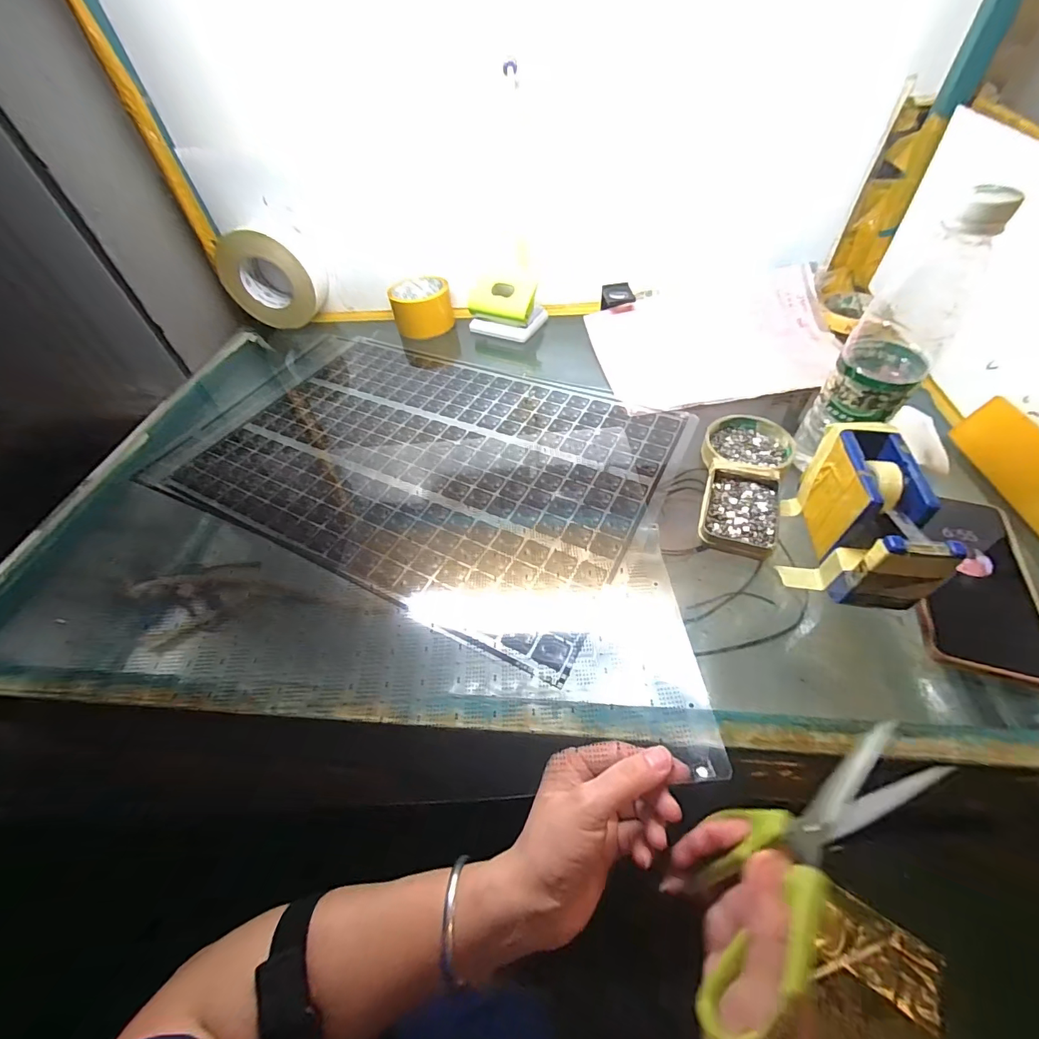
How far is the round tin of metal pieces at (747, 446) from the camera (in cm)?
44.7
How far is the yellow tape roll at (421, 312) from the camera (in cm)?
68.1
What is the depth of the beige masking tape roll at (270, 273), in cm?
68.4
